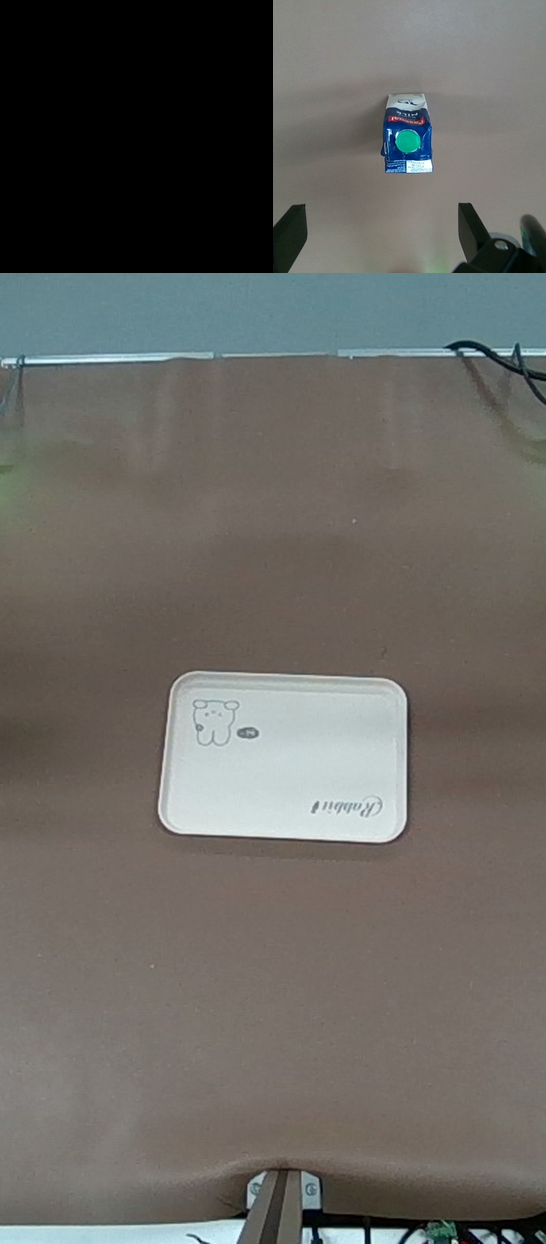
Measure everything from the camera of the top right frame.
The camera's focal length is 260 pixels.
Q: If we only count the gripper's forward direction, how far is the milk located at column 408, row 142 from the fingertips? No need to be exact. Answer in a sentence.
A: Projected onto the approach axis, the distance from the fingertips to the milk located at column 408, row 142 comes to 19 cm.
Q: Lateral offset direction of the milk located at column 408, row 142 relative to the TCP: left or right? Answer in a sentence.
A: Relative to the end effector, the milk located at column 408, row 142 falls on the right.
